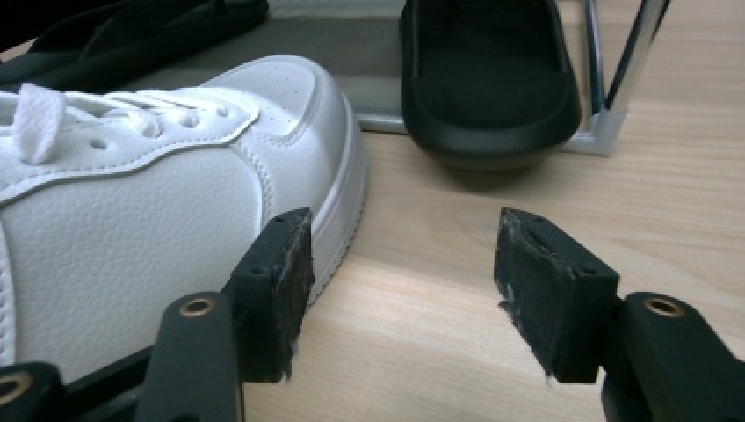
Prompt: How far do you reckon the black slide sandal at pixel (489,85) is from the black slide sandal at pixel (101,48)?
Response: 307mm

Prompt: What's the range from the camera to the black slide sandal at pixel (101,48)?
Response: 307mm

